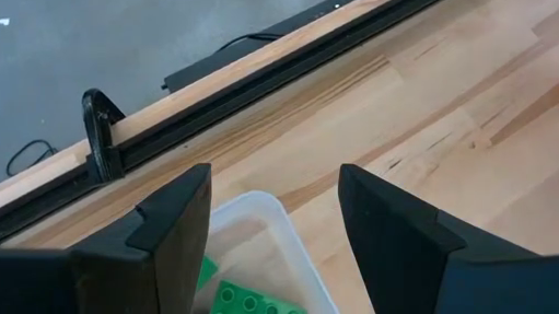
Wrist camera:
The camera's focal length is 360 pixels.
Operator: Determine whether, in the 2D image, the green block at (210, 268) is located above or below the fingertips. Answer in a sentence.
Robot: In the 2D image, the green block at (210, 268) is below the fingertips.
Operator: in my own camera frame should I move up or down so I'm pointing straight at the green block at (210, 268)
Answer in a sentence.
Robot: Move the hand down.
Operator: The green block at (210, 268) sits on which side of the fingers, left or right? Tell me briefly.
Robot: Going by the photo, left.
